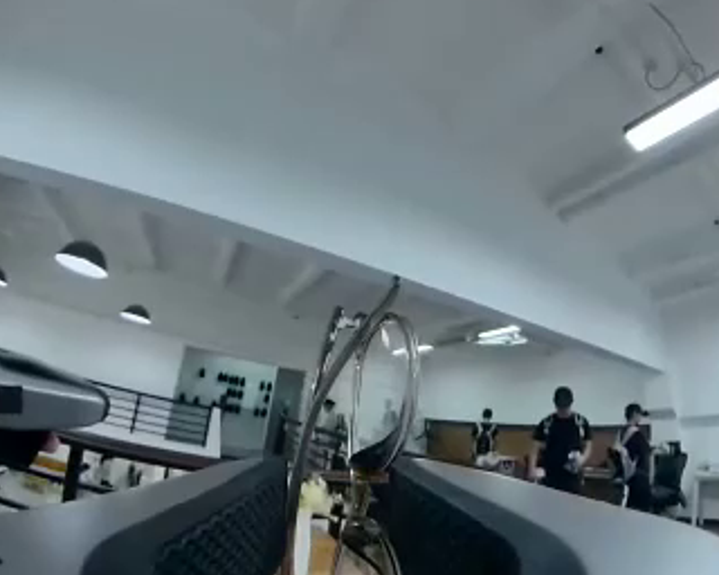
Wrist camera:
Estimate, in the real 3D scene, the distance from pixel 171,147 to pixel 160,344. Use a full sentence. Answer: Pixel 171,147 and pixel 160,344 are 19.0ft apart.
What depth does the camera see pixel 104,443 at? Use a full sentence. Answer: From the lens, pixel 104,443 is about 4.0ft away.
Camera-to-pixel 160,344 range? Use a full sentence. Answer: From the lens, pixel 160,344 is about 20.4ft away.
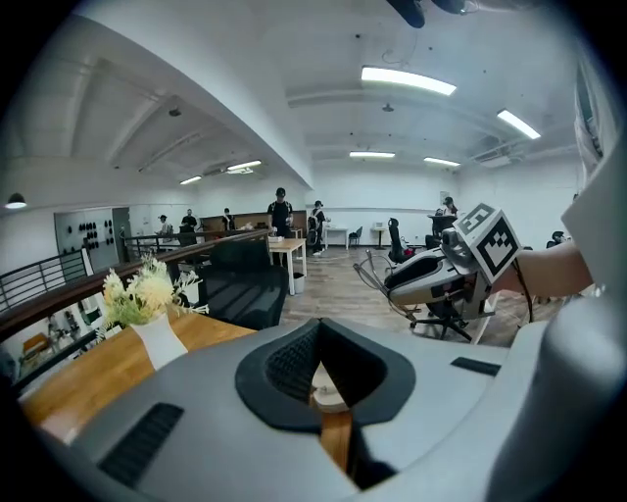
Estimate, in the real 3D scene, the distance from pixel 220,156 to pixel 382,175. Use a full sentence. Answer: Pixel 220,156 and pixel 382,175 are 18.1ft apart.
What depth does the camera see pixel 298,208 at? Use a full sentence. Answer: From the lens, pixel 298,208 is about 17.4ft away.
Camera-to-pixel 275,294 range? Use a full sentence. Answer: From the lens, pixel 275,294 is about 2.3ft away.
